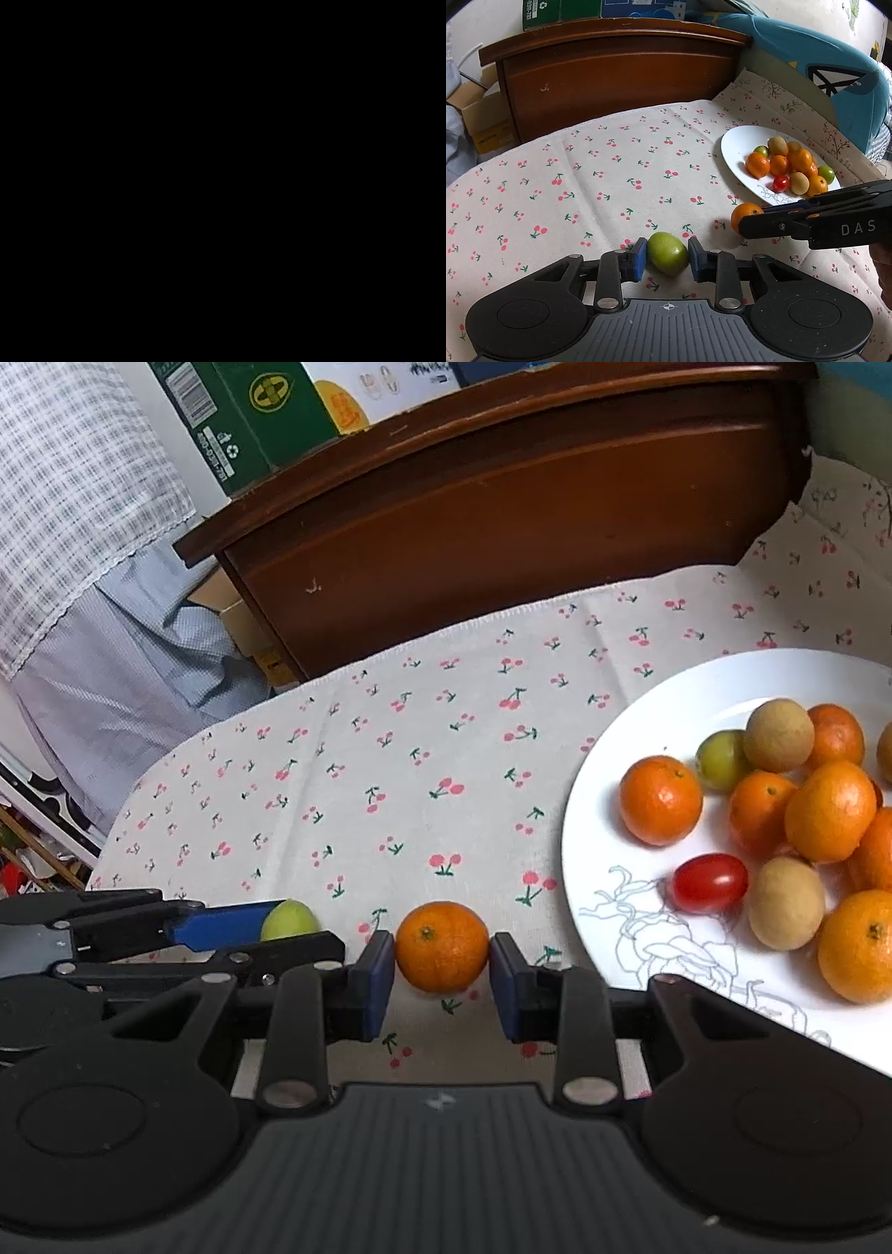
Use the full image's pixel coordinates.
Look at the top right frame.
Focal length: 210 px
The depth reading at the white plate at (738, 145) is 28.4cm.
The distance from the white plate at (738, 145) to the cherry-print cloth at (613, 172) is 17.9cm.
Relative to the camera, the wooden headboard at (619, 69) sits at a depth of 28.4cm.
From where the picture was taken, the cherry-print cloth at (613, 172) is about 22.4cm away.
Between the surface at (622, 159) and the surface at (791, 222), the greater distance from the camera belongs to the surface at (622, 159).
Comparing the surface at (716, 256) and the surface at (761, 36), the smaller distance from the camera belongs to the surface at (716, 256).
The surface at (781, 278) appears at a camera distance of 7.8cm.
